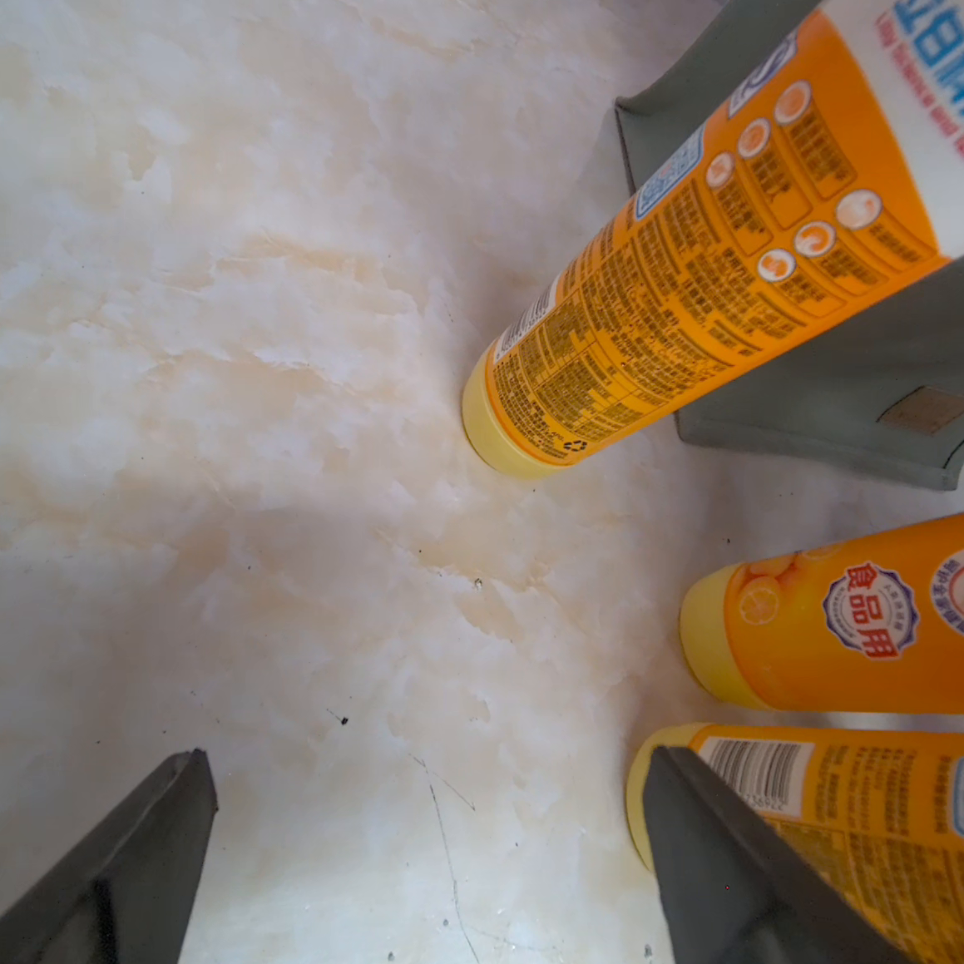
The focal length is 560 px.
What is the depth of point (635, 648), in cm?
21.9
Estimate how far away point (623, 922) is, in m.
0.18
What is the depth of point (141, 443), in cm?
16.5
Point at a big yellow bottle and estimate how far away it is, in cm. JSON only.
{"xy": [931, 113], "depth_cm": 8.9}
